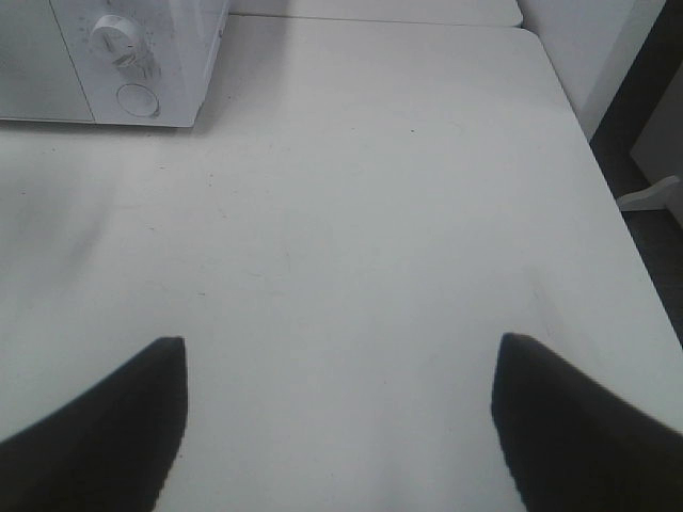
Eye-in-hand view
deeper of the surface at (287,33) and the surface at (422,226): the surface at (287,33)
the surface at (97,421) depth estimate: 8.1 centimeters
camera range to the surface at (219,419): 35.1 centimeters
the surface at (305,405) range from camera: 35.8 centimeters
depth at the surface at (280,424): 35.0 centimeters
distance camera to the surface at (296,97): 57.9 centimeters
